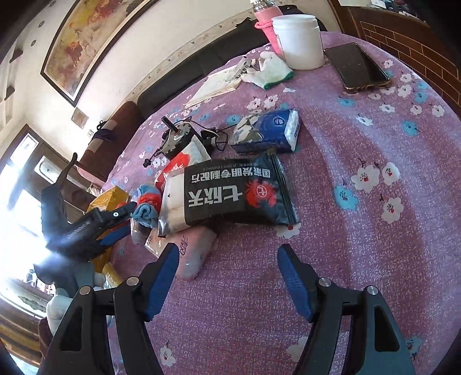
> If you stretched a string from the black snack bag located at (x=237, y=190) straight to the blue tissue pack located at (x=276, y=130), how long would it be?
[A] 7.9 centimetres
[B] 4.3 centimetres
[A] 7.9 centimetres
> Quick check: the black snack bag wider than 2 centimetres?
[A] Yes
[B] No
[A] Yes
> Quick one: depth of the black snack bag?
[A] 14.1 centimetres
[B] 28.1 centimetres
[A] 14.1 centimetres
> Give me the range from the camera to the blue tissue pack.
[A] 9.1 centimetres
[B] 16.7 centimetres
[B] 16.7 centimetres
